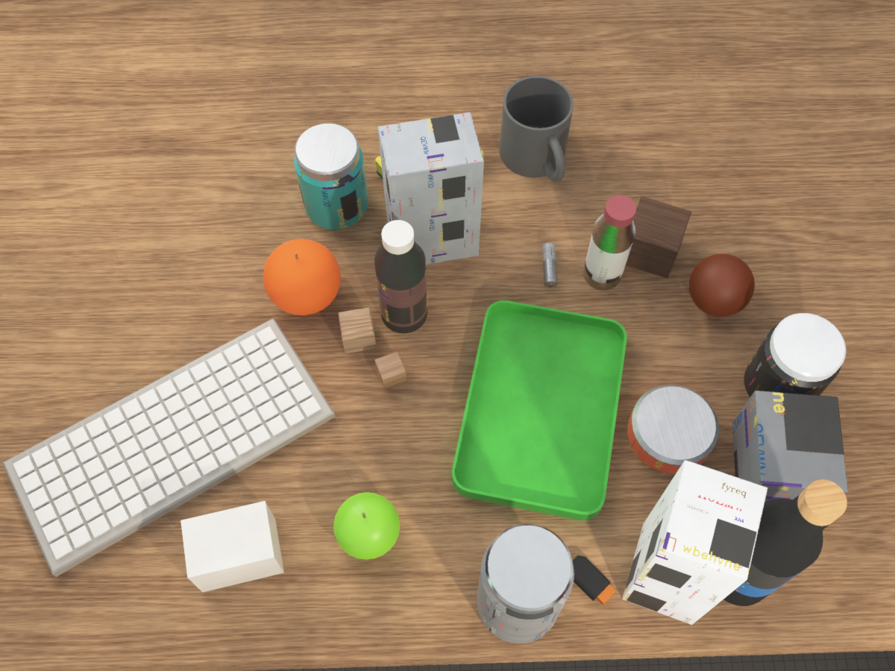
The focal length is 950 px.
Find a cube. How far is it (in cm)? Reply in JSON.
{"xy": [657, 236], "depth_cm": 100.5}
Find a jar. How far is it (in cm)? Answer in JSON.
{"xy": [797, 357], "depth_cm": 89.3}
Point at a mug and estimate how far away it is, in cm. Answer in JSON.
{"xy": [536, 112], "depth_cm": 111.8}
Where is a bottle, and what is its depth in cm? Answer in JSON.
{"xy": [610, 244], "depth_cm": 96.0}
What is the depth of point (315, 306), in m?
0.985
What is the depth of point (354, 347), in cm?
99.2
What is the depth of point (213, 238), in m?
1.069
